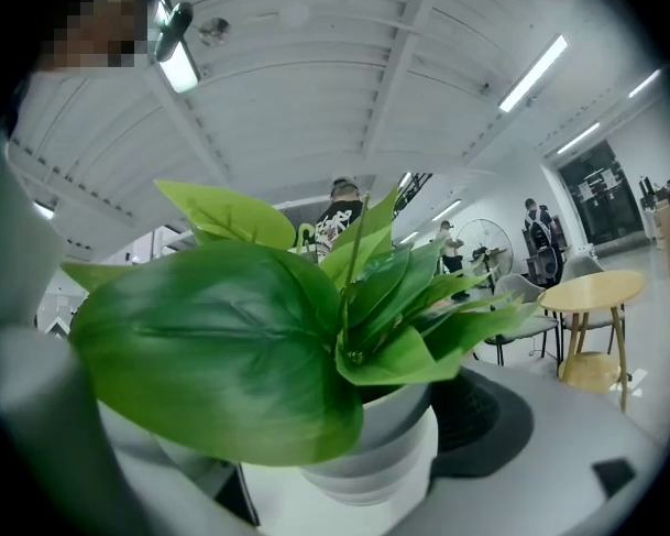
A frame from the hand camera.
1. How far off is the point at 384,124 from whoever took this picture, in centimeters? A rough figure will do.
about 154 cm
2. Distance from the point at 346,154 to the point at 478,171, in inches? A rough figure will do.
about 107 in
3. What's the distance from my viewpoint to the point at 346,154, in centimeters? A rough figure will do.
about 217 cm
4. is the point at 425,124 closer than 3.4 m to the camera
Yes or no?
yes
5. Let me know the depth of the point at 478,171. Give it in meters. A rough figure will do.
about 2.41 m
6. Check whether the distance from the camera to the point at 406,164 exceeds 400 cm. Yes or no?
no
